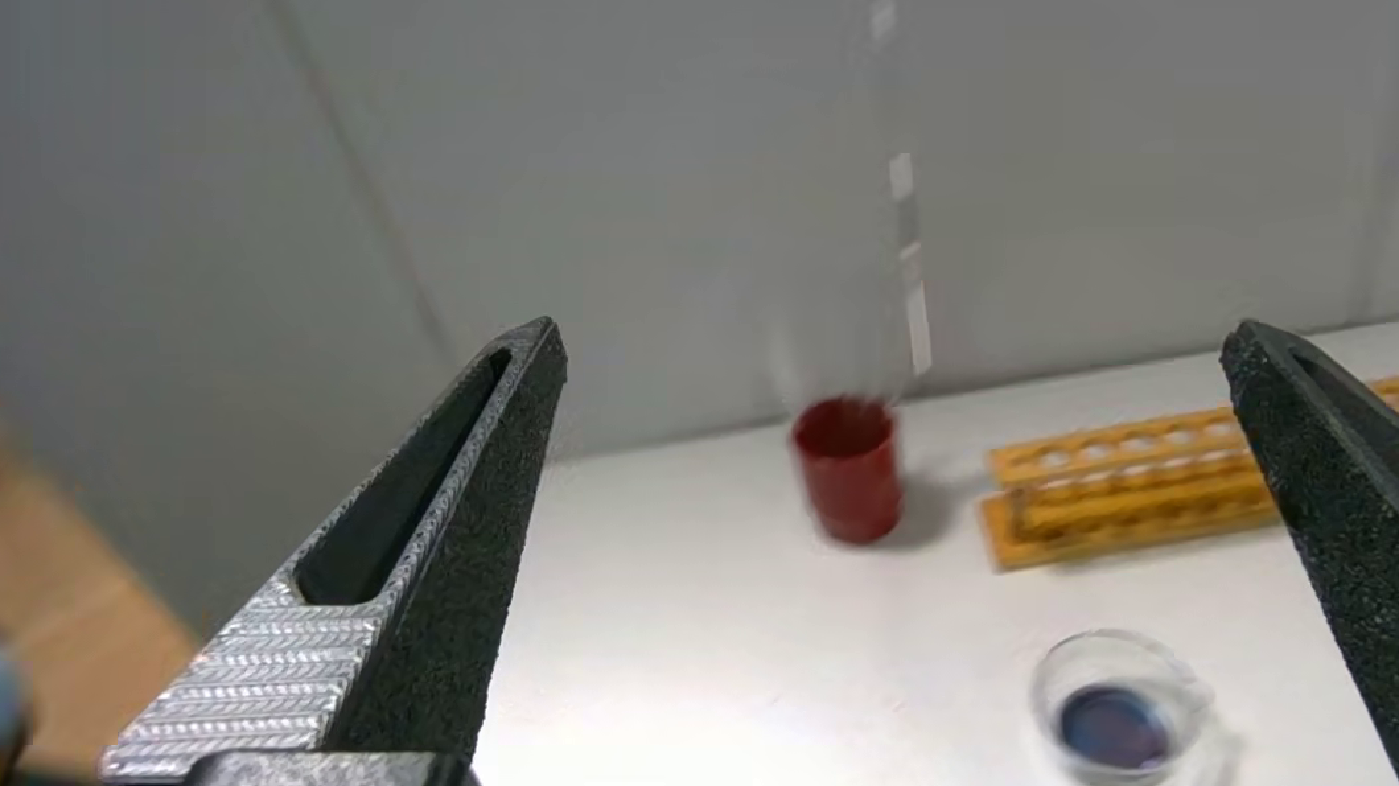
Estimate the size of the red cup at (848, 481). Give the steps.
True size ≈ 11.3 cm
Edges: (838, 396), (856, 543)
Apparent size = √((856 − 838)² + (543 − 396)²) = 148 px
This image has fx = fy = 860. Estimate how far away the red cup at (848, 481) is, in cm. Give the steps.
Depth = focal length × true size / apparent size = 860 × 11.3 / 148 = 65.7 cm
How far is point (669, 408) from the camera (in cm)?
78.7
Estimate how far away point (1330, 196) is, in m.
0.712
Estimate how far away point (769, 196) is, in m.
0.683
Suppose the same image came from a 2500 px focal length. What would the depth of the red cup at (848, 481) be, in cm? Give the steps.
Depth = focal length × true size / apparent size = 2500 × 11.3 / 148 = 190.9 cm
